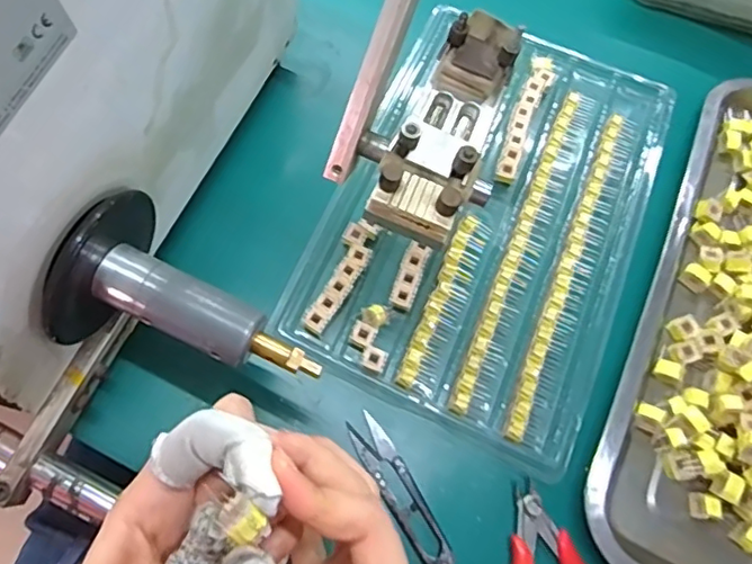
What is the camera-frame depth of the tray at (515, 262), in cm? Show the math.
Opposite edges: (578, 52), (409, 410)
Actual size parallel to the image plane: about 30.1 cm
Apparent size = sqrt((578 - 409)^2 + (410 - 52)^2) = 396 px
Focal length: about 630 px
Distance from the camera = focal length * actual size / apparent size = 630 * 30.1 / 396 = 47.9 cm
